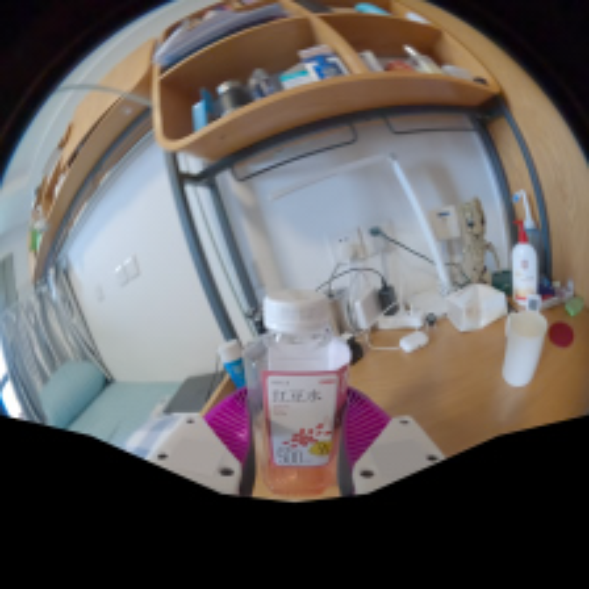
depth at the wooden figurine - 14.0 in.
